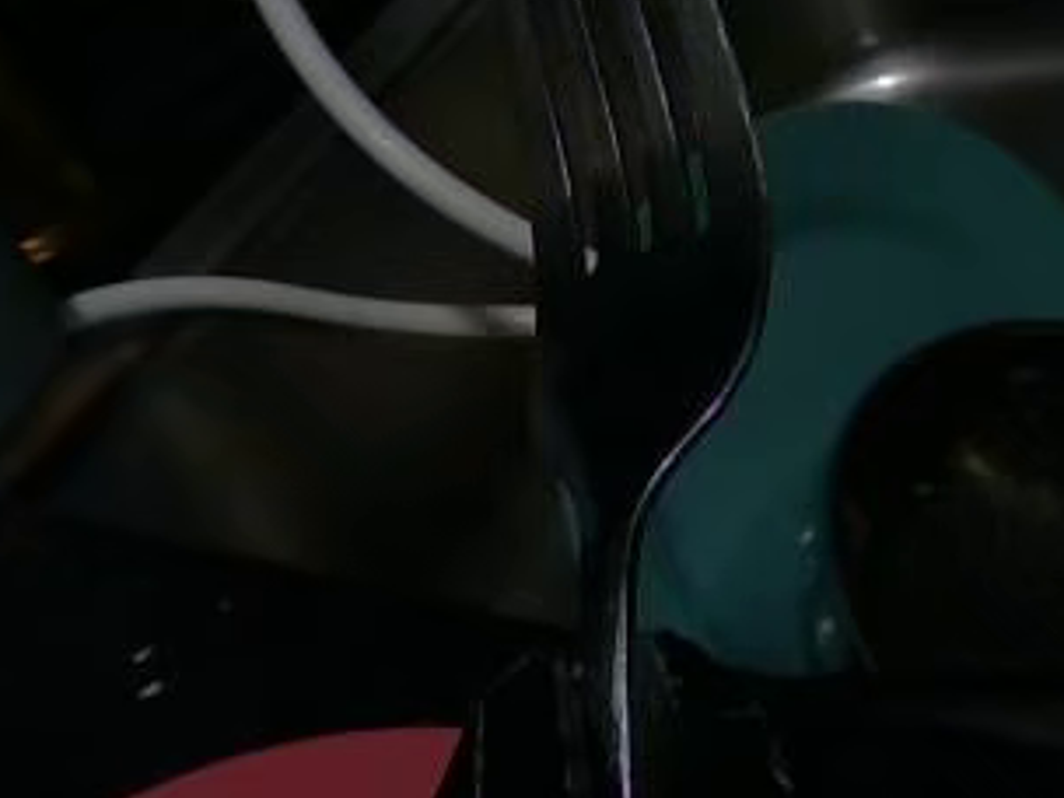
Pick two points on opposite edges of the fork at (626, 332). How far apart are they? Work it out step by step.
True span ≈ 1.9 cm
Edges: (541, 343), (756, 316)
Apparent span = √((756 - 541)² + (343 - 316)²) = 217 px
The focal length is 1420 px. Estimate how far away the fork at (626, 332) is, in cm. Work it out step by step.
Distance from the camera = focal length × true span / apparent span = 1420 × 1.9 / 217 = 12.4 cm
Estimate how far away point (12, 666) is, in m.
0.34
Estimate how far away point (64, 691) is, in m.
0.32
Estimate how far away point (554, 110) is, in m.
0.13
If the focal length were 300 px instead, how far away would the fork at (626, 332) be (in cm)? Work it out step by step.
Distance from the camera = focal length × true span / apparent span = 300 × 1.9 / 217 = 2.6 cm
